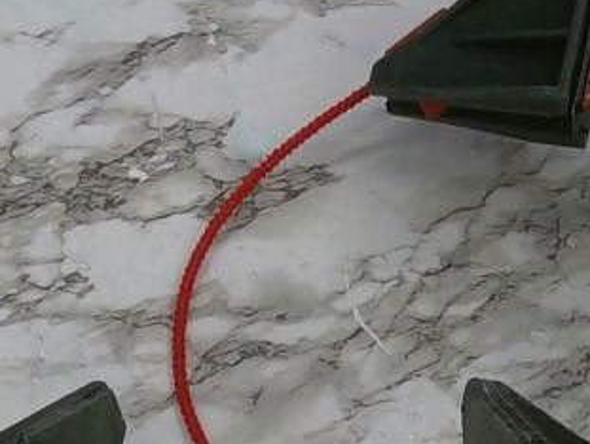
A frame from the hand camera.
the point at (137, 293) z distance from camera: 30.3cm
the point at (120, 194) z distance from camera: 32.5cm
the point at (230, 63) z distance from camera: 37.2cm
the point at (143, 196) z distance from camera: 32.6cm
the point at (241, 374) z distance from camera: 29.2cm
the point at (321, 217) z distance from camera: 33.6cm
